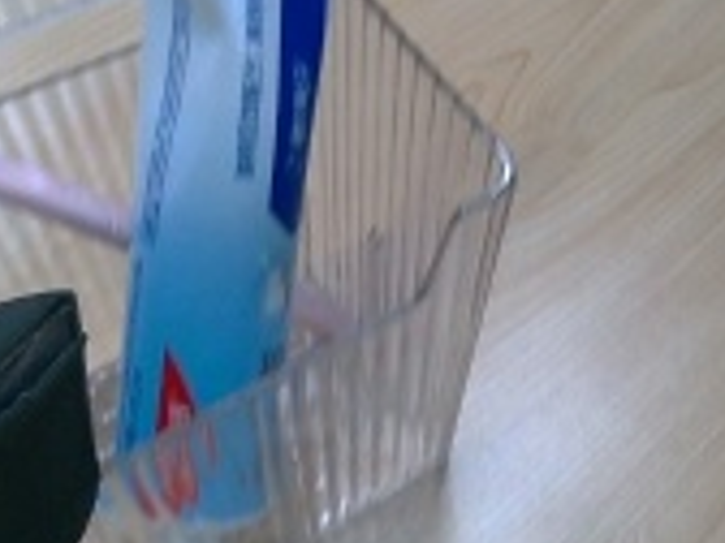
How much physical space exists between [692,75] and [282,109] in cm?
22.0

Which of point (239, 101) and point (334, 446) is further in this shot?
point (334, 446)

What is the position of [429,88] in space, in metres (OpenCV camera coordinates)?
(0.013, -0.035, 0.183)

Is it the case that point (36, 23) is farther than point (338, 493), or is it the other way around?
point (338, 493)

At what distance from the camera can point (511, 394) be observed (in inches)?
10.22

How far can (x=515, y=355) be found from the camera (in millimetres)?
268

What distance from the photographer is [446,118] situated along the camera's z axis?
183 mm

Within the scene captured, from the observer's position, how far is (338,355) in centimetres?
17.4

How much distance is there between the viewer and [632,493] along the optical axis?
9.43 inches

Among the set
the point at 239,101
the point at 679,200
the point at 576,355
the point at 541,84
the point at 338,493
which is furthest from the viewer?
the point at 541,84

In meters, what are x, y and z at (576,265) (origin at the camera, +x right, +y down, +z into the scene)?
(0.067, -0.002, 0.289)

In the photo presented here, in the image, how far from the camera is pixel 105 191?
0.751ft

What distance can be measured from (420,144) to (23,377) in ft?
0.39

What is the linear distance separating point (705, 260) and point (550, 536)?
108mm

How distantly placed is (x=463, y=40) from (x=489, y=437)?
0.556ft

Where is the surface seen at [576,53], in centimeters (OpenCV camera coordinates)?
(8.0, -8.1, 35.3)

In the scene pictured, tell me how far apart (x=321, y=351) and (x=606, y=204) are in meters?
0.16

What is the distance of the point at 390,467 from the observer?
0.743 ft

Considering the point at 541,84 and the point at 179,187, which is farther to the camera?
the point at 541,84

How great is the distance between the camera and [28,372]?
0.09 meters

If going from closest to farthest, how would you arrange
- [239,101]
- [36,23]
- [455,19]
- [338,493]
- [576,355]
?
[239,101] → [36,23] → [338,493] → [576,355] → [455,19]

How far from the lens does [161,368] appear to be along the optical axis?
192 mm
